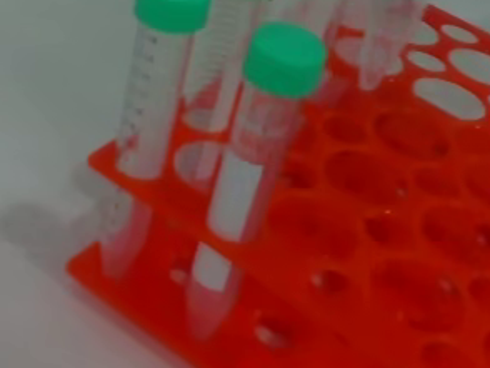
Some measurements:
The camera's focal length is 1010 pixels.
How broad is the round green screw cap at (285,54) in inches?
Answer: 0.7
